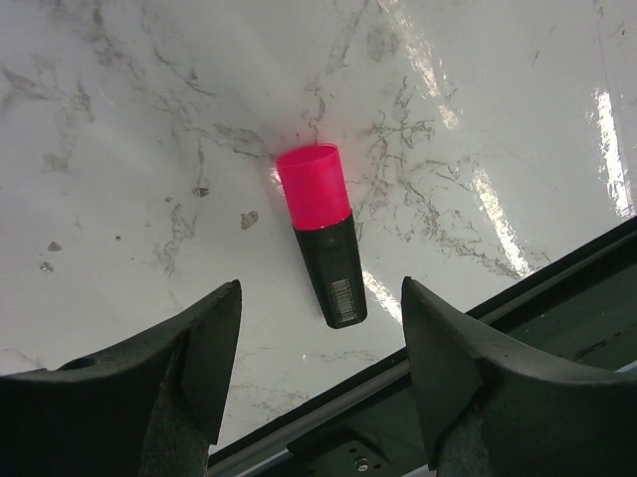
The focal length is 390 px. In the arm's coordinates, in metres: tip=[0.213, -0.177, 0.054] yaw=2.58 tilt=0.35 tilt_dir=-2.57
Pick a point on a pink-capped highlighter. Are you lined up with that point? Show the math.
Pink-capped highlighter: pixel (329, 253)
Spot straight below the gripper: (309, 244)
Error right in the image ≈ 0.010 m
Error up in the image ≈ -0.006 m
Image right, in the arm's axes = (cos(yaw), sin(yaw)) = (cos(2.58), sin(2.58)) = (-0.846, 0.533)
Image up, in the arm's axes = (-sin(yaw), cos(yaw)) = (-0.533, -0.846)
Move = error right × image right + error up × image up = 0.010 × (-0.846, 0.533) + (-0.006) × (-0.533, -0.846) = (-0.005, 0.010) m
New position = tip + move = (0.213, -0.177) + (-0.005, 0.010) = (0.208, -0.167) m
Distance to move = √((-0.005)² + 0.010²) = 0.011 m
Lined up (within 0.02 m)? 0.011 < 0.02, so yes
